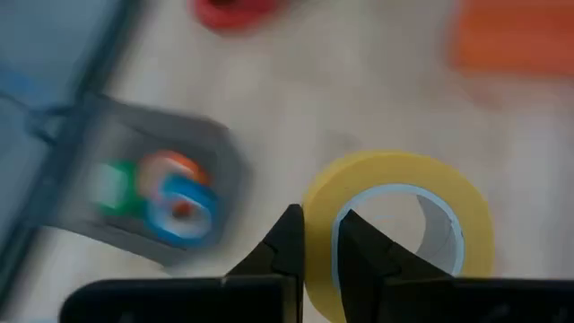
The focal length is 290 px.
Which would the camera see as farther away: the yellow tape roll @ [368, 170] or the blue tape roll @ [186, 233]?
The blue tape roll.

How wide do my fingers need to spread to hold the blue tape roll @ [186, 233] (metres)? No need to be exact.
0.06 m.

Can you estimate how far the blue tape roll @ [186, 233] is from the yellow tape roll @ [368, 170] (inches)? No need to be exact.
9 in.

